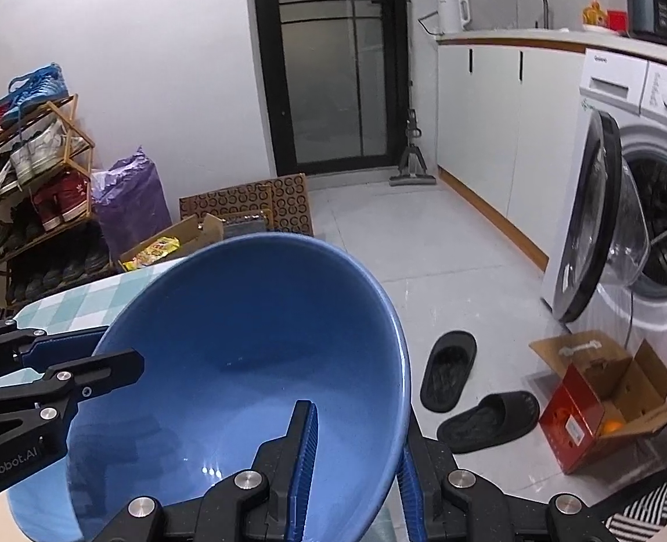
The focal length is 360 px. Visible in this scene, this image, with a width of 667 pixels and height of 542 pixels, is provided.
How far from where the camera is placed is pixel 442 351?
901 millimetres

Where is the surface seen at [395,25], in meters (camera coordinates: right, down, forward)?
(0.302, -1.332, 1.567)

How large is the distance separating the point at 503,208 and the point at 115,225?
148.4cm

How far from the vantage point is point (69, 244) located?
45.15 inches

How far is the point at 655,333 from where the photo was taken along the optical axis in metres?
0.576

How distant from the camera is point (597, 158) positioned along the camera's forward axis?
0.653 metres

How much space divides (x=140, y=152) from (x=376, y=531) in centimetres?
129.4

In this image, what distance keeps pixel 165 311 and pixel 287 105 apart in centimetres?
184.0

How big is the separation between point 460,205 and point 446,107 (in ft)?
1.829

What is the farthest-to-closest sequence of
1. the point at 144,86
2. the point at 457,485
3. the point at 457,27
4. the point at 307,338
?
the point at 457,27, the point at 144,86, the point at 307,338, the point at 457,485

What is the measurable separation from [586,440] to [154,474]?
750 mm

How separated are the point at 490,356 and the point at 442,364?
0.516 ft

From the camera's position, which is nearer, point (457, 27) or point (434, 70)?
point (457, 27)

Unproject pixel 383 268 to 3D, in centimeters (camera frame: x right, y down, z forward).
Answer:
(18.5, -1.0, 132.4)

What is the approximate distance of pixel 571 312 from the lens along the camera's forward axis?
1.832ft

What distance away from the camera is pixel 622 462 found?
1.857ft

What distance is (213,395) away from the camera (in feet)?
0.618

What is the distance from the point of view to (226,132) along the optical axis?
47.26 inches

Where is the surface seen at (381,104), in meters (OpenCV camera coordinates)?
(0.255, -0.948, 1.850)

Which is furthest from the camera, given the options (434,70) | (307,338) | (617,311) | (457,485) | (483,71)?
(434,70)

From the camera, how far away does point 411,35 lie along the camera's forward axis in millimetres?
1601

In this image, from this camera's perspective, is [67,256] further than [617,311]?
Yes

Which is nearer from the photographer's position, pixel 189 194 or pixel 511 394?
pixel 511 394
